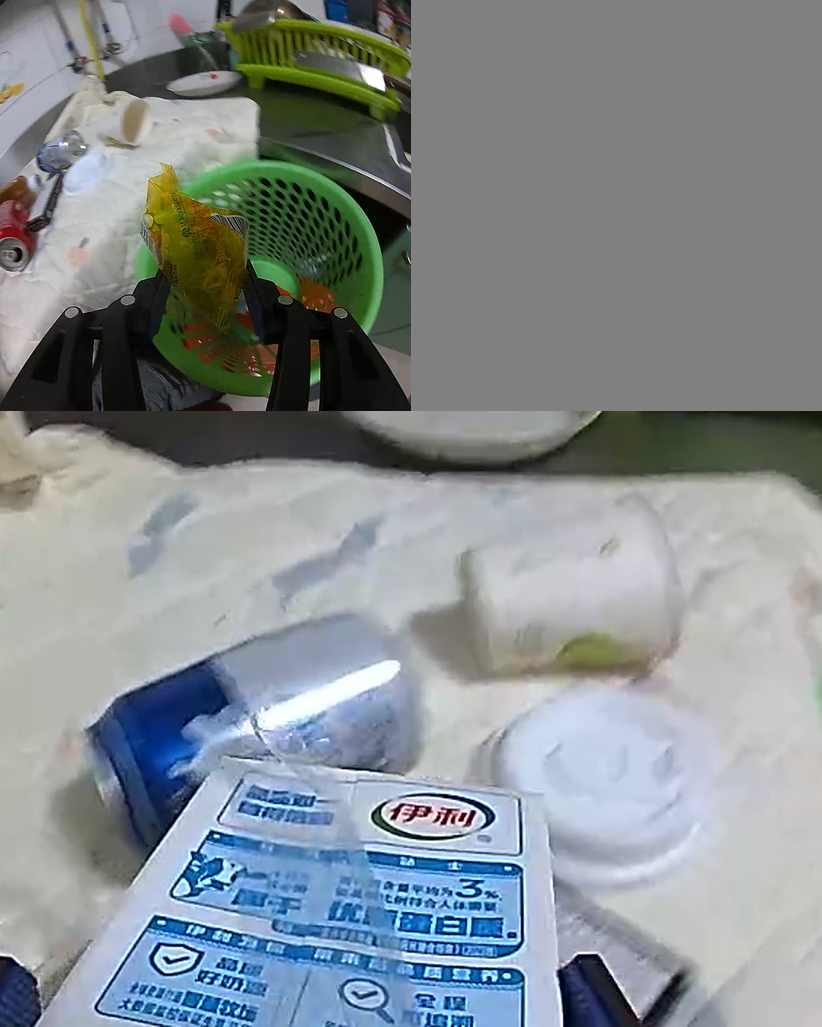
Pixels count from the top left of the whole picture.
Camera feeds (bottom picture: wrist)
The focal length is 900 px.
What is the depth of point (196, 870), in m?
0.129
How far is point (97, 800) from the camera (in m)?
0.354
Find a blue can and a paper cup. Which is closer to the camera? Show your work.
Blue can: at (261, 711), depth: about 29.3 cm
Paper cup: at (567, 593), depth: about 34.7 cm
Compare the depths: 29.3 < 34.7
Closer to the camera: blue can
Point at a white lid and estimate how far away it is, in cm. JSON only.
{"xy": [595, 775], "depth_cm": 31.3}
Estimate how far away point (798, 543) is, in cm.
42.8
